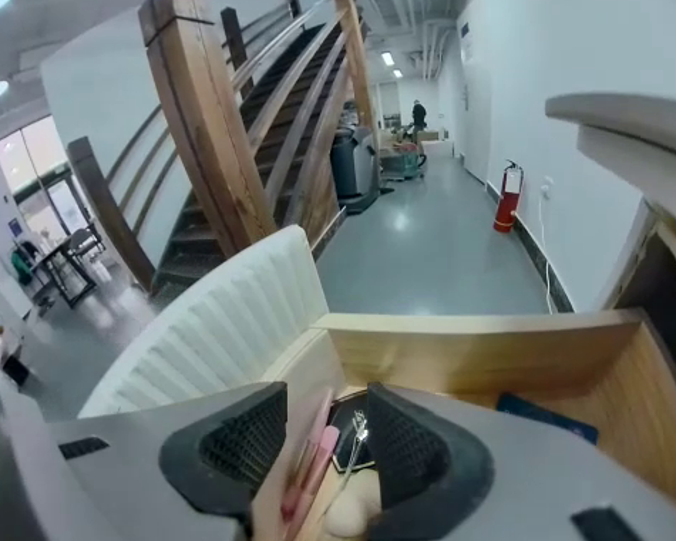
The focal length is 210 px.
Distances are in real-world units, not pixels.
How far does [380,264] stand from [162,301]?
1656mm

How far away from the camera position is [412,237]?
1528mm

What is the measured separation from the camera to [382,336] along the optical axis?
0.143m

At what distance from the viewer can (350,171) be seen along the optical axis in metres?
1.770

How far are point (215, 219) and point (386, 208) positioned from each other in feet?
5.493

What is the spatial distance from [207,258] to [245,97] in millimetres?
2158

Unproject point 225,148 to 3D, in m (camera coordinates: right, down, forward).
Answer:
(-0.316, -0.350, 0.526)

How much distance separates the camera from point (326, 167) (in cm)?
150.8

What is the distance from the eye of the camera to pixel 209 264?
1374 millimetres

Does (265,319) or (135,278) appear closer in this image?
(265,319)

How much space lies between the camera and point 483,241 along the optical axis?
1.339m

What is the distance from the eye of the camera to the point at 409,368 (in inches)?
6.30

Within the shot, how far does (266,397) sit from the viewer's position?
87 millimetres

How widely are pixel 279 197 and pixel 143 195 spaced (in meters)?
1.274

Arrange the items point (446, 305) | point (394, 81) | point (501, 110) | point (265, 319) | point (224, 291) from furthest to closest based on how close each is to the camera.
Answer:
point (394, 81) → point (501, 110) → point (446, 305) → point (265, 319) → point (224, 291)

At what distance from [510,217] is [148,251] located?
280.8 centimetres

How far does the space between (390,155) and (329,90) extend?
123.1 centimetres

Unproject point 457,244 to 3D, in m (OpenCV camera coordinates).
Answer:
(0.812, -0.183, 1.367)

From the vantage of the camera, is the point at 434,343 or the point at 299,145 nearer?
the point at 434,343

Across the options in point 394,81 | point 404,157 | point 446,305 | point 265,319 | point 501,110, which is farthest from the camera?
point 394,81

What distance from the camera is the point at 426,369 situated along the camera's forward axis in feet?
0.514

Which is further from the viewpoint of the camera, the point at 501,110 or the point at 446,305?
the point at 501,110

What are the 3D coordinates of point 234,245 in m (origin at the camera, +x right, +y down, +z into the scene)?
(-0.357, -0.088, 0.695)
